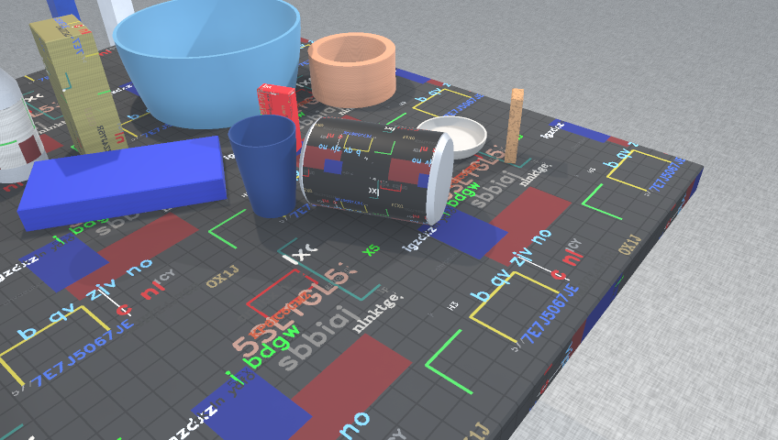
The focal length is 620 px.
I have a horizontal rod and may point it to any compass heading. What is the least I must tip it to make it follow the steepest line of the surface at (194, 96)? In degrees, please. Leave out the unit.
80

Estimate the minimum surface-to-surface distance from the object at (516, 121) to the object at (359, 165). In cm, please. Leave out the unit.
7.2

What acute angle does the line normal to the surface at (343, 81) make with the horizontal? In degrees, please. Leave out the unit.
0

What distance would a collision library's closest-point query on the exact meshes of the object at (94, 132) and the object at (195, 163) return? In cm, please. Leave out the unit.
0.6

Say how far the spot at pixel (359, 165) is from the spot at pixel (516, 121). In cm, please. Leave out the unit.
16.4

